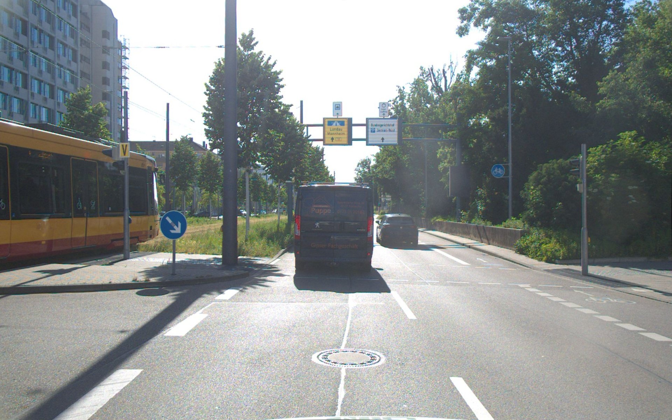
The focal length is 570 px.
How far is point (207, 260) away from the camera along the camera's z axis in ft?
54.2

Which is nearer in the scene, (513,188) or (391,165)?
(513,188)

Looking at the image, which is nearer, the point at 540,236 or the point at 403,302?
the point at 403,302

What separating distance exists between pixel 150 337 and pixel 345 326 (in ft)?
8.22

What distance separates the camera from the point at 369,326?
7723 millimetres

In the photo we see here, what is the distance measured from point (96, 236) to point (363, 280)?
855 centimetres

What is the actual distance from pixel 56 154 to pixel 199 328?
30.9ft

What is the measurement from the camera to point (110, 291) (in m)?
10.3

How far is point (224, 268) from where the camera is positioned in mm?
14746

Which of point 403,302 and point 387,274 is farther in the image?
point 387,274

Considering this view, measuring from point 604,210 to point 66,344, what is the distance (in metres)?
17.8

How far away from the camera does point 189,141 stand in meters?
52.3

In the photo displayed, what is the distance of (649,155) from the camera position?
1941 cm

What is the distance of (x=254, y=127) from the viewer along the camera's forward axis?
821 inches

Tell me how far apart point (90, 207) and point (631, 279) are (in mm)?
14704

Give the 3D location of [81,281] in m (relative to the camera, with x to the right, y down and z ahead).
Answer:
(-4.87, 1.34, 10.58)

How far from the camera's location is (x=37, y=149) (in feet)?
51.9

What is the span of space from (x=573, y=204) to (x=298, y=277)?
1193cm

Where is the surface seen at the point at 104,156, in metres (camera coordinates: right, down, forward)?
(-7.20, -1.44, 17.20)

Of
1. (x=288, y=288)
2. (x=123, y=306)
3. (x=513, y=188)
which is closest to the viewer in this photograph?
(x=123, y=306)

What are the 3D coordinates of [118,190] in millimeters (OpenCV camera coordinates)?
(-6273, -428, 15864)

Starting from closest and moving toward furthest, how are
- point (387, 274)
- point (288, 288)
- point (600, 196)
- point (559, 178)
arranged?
point (288, 288) → point (387, 274) → point (600, 196) → point (559, 178)

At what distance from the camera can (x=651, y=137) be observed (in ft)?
79.0
